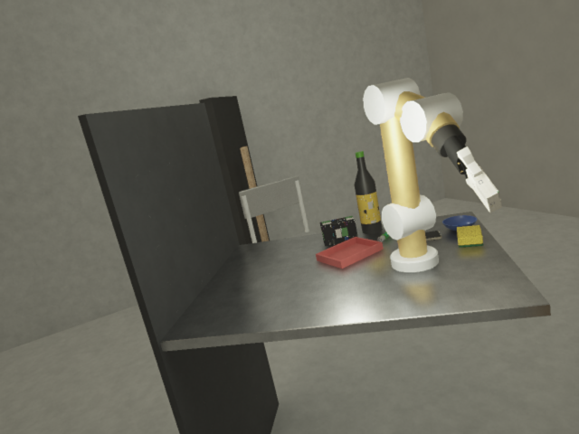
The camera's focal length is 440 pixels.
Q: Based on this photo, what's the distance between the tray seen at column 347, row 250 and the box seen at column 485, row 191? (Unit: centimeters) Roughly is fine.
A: roughly 64 cm
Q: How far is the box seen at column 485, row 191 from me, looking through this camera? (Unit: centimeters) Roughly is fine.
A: roughly 90 cm
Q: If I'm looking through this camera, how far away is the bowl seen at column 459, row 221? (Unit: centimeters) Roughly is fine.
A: roughly 151 cm
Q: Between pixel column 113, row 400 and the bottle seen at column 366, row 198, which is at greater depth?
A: pixel column 113, row 400
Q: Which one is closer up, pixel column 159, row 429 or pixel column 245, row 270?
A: pixel column 245, row 270
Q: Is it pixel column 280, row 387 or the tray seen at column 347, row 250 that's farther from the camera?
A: pixel column 280, row 387
